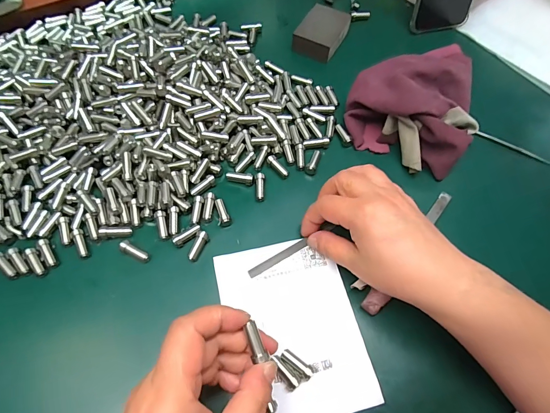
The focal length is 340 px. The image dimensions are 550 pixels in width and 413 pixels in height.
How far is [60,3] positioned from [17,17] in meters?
0.053

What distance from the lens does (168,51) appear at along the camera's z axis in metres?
0.376

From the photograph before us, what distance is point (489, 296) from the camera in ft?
0.737

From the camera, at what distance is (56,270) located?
0.987 ft

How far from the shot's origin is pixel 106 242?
31.1cm

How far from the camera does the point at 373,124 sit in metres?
0.370

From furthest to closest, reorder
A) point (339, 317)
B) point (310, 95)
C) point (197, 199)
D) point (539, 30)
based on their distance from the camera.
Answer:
point (539, 30)
point (310, 95)
point (197, 199)
point (339, 317)

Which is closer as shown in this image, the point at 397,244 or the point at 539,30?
the point at 397,244

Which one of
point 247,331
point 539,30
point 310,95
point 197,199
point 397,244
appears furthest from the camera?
point 539,30

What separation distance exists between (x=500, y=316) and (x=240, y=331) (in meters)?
0.165

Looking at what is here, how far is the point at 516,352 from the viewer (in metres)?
0.221

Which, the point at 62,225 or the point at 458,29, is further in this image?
the point at 458,29

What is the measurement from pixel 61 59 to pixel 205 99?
0.162 meters

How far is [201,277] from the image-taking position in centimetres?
29.8

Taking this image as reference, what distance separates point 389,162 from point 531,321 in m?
0.186

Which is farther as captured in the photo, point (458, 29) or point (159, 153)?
point (458, 29)

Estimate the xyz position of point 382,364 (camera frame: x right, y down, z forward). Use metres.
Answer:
(0.084, 0.122, 0.267)

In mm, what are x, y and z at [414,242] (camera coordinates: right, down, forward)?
(97, 25, 238)

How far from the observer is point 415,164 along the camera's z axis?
1.115 feet

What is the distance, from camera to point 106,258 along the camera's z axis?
307mm

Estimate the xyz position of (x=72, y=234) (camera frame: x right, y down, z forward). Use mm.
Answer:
(-181, 25, 307)

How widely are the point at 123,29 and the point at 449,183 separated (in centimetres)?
43.6

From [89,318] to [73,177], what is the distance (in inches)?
5.41
